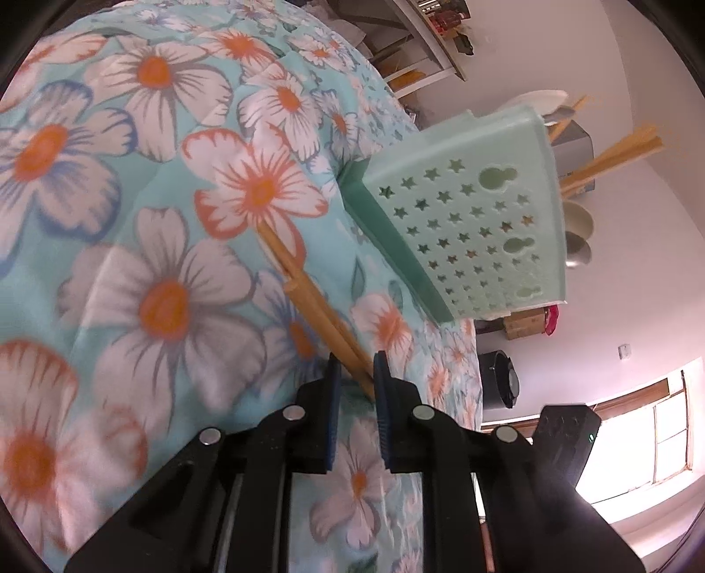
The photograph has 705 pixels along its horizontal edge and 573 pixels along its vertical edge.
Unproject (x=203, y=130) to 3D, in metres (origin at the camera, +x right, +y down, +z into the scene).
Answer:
(-0.056, -0.063, 0.076)

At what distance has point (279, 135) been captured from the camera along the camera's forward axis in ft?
0.35

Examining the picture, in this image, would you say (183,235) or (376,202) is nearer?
(183,235)

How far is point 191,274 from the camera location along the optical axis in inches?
2.82

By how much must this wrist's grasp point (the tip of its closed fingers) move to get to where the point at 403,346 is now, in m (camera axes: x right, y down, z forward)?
(0.034, -0.001, 0.047)

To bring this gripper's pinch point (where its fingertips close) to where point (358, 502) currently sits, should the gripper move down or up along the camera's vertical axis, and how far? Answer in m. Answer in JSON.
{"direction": "down", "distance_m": 0.067}

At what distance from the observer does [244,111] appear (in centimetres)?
9.0

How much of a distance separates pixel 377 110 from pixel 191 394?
0.33 m

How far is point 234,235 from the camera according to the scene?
8.8cm

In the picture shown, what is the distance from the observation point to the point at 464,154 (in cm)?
13.0

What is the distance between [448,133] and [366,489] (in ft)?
0.67

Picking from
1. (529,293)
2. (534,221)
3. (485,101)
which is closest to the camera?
(534,221)

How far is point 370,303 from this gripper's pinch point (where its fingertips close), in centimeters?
3.8

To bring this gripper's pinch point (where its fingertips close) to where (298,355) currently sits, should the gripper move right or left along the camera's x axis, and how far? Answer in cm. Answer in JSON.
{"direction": "left", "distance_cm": 2.1}

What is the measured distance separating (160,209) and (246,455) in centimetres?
7.8

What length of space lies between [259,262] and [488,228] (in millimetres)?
151

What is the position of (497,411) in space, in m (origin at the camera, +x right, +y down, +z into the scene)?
(0.985, 0.774, 1.532)

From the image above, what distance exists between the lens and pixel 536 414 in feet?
4.45

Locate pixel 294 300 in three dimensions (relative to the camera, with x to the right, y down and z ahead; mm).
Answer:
(-23, 1, 103)

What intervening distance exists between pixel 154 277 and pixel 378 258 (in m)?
0.14

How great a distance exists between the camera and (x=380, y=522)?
0.370 feet

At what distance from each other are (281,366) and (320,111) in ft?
0.49

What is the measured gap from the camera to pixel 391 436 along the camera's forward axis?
0.07m

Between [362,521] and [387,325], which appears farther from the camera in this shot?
[387,325]

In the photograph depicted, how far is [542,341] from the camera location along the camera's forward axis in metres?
1.52

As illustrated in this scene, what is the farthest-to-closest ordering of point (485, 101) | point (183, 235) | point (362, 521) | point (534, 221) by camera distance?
point (485, 101) > point (534, 221) > point (362, 521) > point (183, 235)
